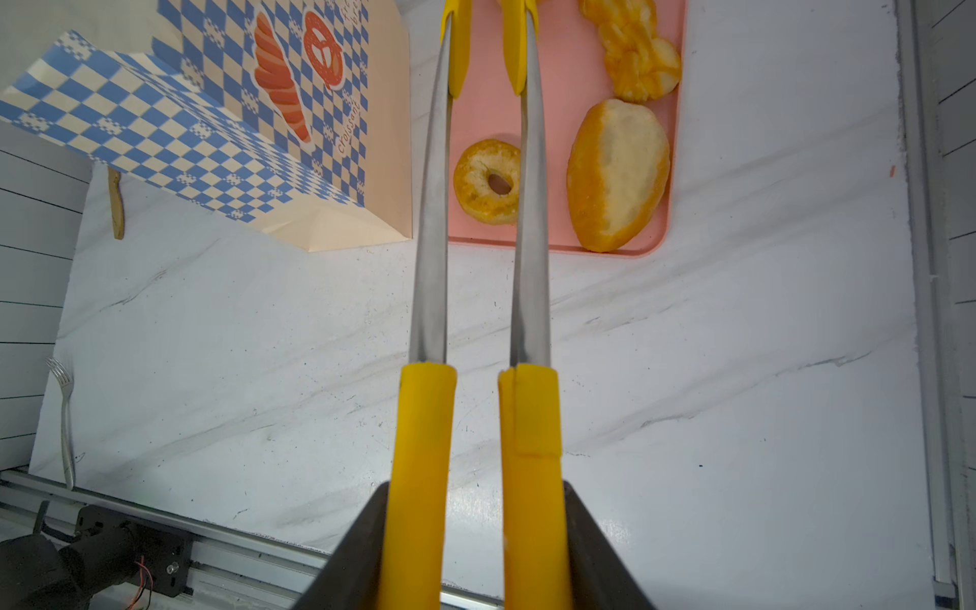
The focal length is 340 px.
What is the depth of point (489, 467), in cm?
36.9
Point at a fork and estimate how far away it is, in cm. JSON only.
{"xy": [69, 477], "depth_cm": 50.5}
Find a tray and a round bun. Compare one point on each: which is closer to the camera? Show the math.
Tray: at (567, 58), depth ≈ 40.2 cm
Round bun: at (618, 170), depth ≈ 31.3 cm
Compare the depths: 31.3 < 40.2
Closer: round bun
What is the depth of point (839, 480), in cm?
29.8
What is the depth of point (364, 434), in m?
0.41
